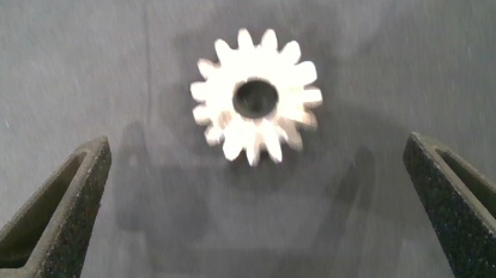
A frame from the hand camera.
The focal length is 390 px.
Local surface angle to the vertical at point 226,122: 87 deg
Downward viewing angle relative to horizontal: 76 deg
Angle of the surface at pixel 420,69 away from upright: 90 deg
